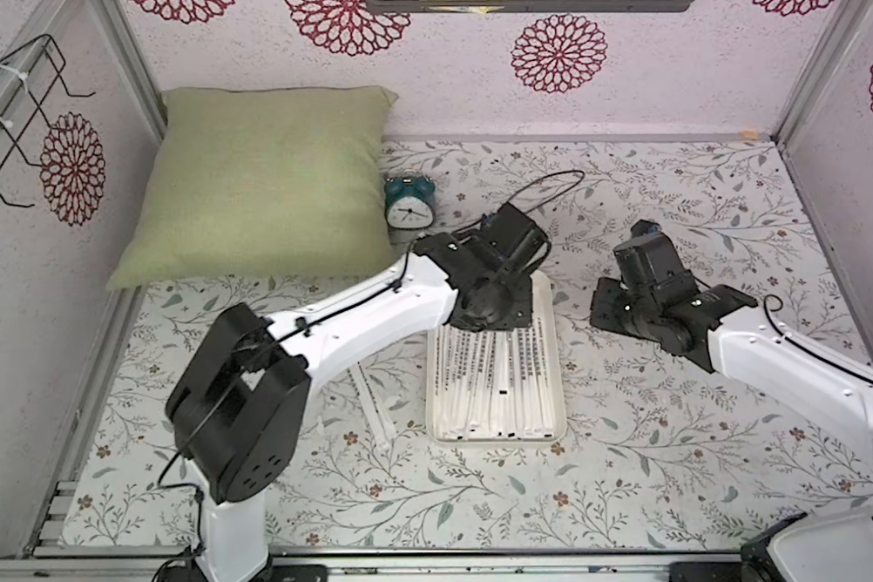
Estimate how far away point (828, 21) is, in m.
1.094
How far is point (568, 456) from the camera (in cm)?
87.1
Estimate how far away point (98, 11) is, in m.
1.028
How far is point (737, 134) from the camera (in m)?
1.273
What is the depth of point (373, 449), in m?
0.872
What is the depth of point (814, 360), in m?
0.534
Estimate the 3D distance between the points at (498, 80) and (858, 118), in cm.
60.5
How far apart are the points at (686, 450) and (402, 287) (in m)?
0.531
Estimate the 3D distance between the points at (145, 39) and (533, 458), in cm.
91.3
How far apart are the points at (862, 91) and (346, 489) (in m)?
1.006
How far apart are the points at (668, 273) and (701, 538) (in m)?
0.366
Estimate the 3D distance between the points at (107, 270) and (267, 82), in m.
0.427
